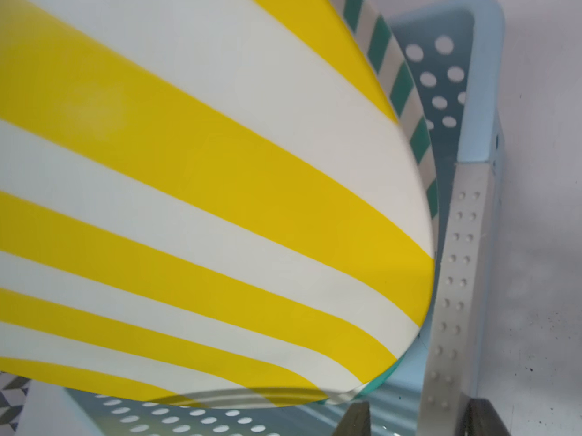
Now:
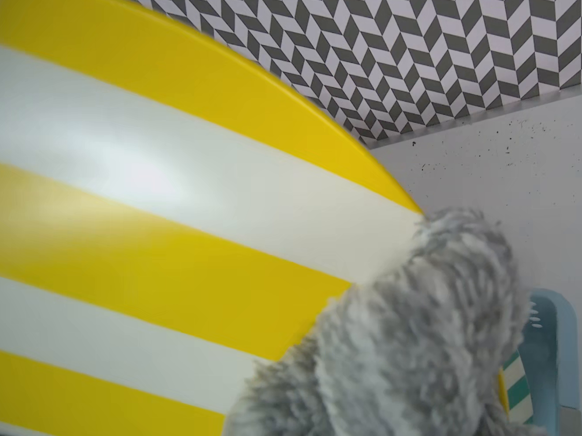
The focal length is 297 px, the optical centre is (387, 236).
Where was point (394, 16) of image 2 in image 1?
out of view
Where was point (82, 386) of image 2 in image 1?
out of view
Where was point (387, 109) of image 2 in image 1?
out of view
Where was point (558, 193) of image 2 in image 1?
out of view
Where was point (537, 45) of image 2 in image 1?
out of view
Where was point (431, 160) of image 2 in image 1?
out of view
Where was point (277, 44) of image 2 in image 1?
out of view
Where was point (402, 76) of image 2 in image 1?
out of view
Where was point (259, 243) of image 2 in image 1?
out of view
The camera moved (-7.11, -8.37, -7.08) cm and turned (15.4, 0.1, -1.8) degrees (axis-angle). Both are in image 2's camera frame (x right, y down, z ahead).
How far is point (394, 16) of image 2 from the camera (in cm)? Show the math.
Match in image 1: out of view, so can't triangulate
Depth ~ 34.1 cm
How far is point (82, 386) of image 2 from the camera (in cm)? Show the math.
Match in image 1: out of view, so can't triangulate
Depth ~ 11.0 cm
